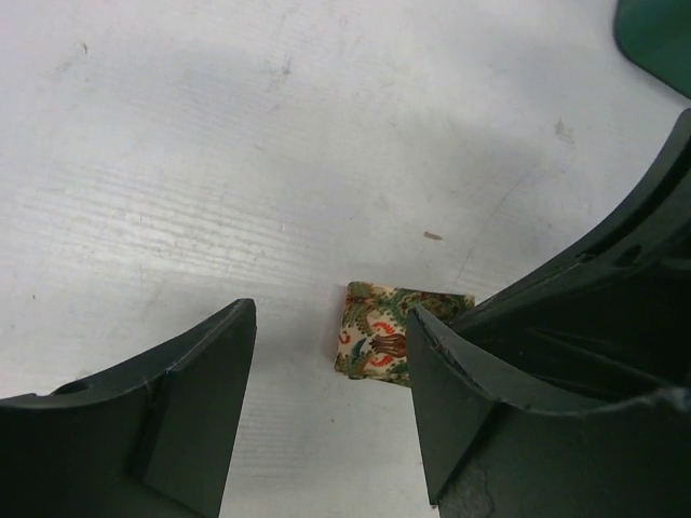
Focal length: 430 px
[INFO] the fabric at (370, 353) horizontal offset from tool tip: 18mm to the right
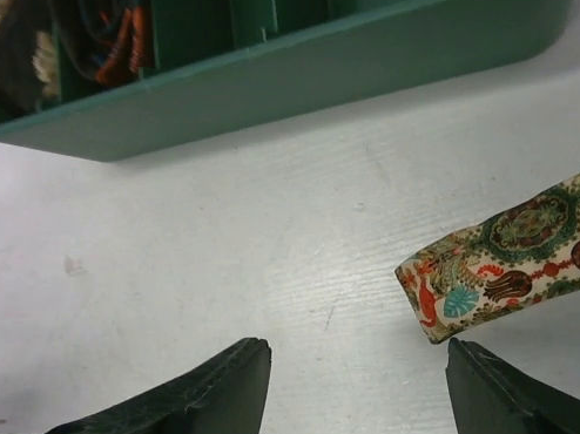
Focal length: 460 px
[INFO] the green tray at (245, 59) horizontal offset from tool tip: 40mm to the left
